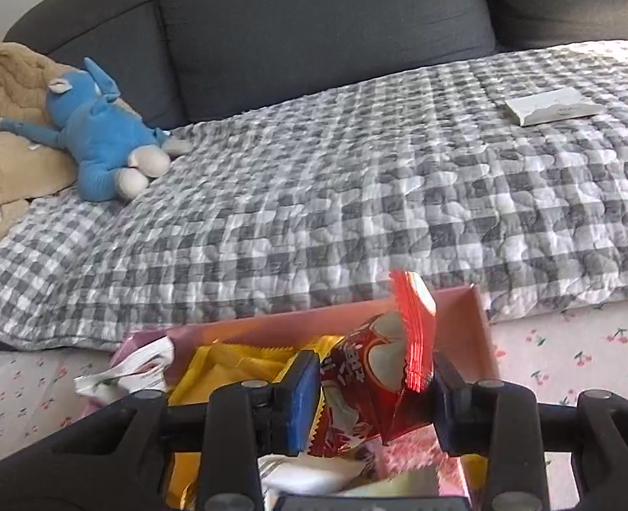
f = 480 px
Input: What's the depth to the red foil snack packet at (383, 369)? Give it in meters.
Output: 0.121 meters
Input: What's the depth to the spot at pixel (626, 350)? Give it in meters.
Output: 0.247 meters
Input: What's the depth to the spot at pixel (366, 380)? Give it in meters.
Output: 0.123 meters
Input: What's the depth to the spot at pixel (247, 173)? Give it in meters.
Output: 0.530 meters
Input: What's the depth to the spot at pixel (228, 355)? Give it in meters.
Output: 0.274 meters
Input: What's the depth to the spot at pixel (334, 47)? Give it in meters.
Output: 0.733 meters
